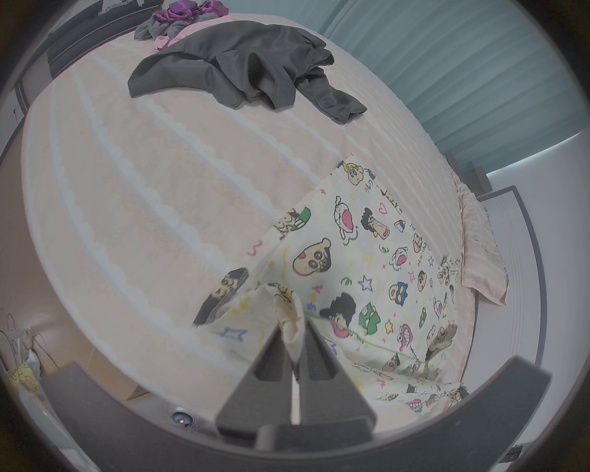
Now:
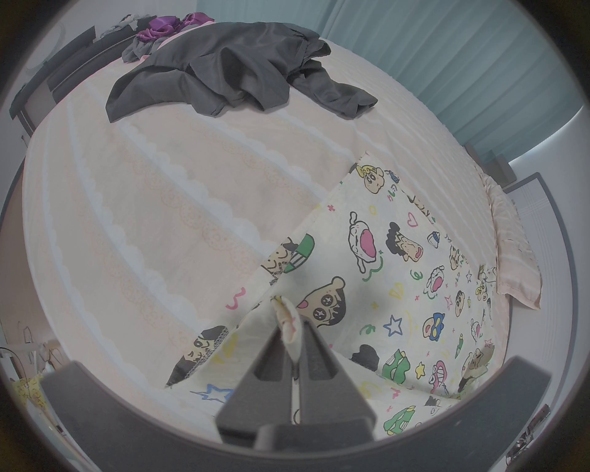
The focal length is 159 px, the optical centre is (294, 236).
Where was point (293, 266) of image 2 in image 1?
[296, 227]
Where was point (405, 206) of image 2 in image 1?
[378, 197]
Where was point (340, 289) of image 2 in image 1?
[327, 248]
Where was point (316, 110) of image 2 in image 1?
[315, 113]
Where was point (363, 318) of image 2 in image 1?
[343, 272]
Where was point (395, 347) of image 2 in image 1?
[368, 300]
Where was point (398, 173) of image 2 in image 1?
[375, 172]
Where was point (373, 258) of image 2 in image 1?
[351, 230]
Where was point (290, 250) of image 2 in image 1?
[294, 217]
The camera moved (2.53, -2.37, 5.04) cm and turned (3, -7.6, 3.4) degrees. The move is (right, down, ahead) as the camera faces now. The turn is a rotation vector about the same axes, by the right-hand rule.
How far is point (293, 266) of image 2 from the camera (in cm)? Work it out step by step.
Match in image 1: (296, 227)
Lens distortion: small
Corrected for the turn = (296, 227) rotated by (-3, 7.6, -3.4) degrees = (317, 235)
Parallax in y = 235 - 266 = -31 px
Pixels from centre = 235 - 236 = -1 px
Depth = (focal length · move down - pixels from centre · move ahead) / parallax = (159 · (-2.37) - (-1) · 5.04) / (-31) = (-376.83 - (-5.04)) / (-31) = -371.79 / (-31) = 12.0 cm
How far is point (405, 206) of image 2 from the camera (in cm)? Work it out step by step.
Match in image 1: (378, 197)
Lens distortion: too large to triangulate
Depth ≈ 18.3 cm
